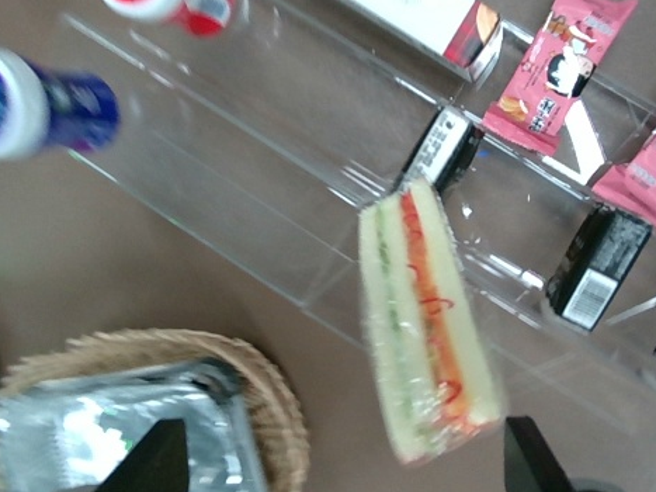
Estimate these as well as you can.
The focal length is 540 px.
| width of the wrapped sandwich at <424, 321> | 0.056m |
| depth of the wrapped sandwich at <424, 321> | 0.261m |
